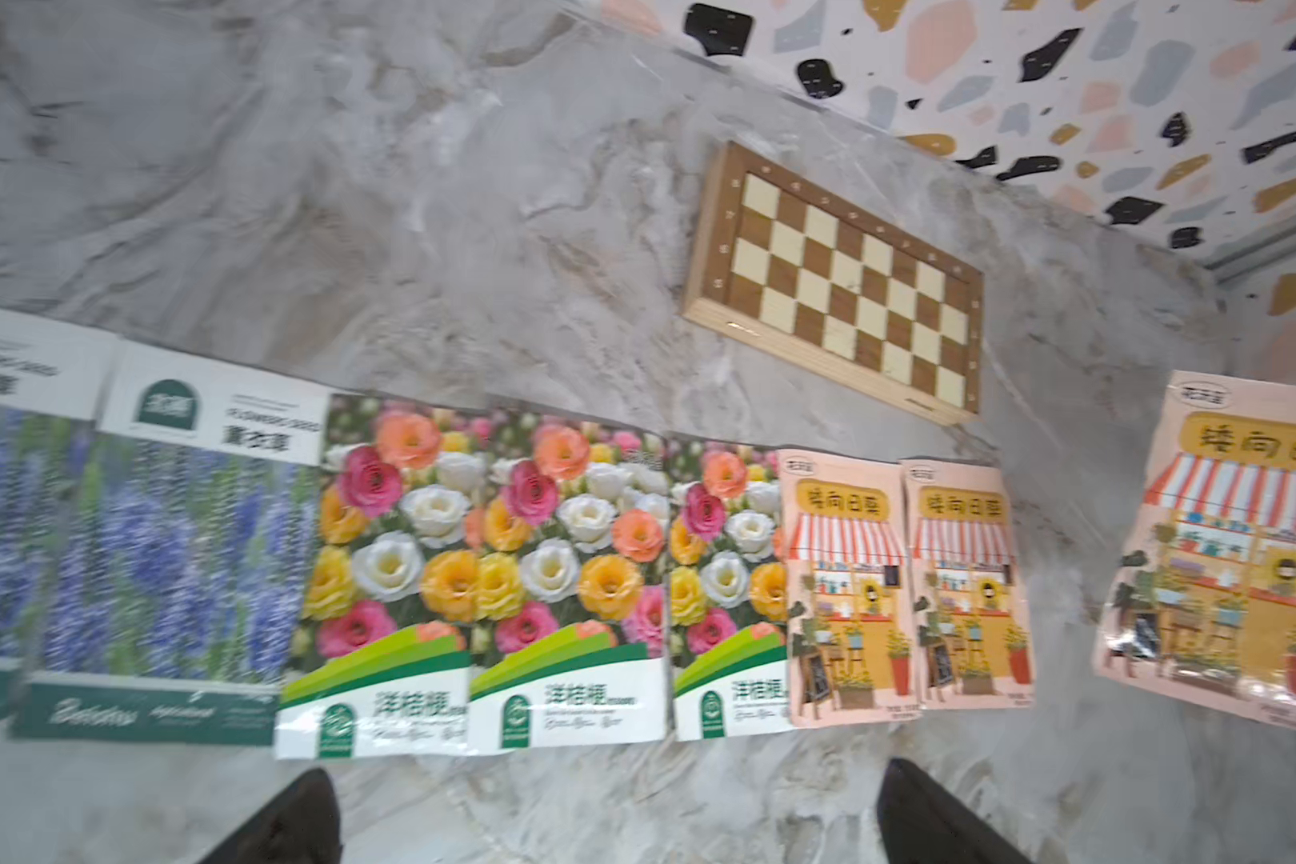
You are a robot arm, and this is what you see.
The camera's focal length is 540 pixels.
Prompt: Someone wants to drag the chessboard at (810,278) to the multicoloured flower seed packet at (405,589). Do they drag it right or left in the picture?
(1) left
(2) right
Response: 1

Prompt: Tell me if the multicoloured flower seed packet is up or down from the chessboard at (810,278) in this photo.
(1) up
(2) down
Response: 2

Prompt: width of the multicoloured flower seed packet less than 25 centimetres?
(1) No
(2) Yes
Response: 2

